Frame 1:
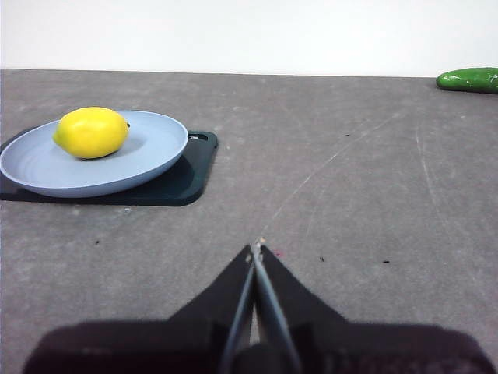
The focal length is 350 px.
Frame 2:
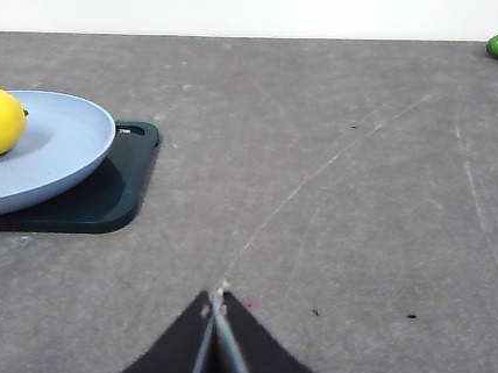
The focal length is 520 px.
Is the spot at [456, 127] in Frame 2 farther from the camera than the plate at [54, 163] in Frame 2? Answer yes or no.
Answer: yes
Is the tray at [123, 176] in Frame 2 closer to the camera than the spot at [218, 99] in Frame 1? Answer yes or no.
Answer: yes
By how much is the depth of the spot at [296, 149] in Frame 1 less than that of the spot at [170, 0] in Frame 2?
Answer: 0.262 meters
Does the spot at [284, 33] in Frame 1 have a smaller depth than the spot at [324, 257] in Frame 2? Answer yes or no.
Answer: no
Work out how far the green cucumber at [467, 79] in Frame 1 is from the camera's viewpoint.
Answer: ~0.625 meters
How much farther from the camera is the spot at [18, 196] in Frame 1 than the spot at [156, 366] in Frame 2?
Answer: 0.273 meters
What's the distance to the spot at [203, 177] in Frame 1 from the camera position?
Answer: ~0.385 meters
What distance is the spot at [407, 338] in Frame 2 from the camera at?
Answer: ~0.283 meters
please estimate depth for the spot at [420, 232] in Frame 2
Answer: ~0.362 meters
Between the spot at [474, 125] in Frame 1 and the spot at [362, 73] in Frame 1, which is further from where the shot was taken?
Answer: the spot at [362, 73] in Frame 1
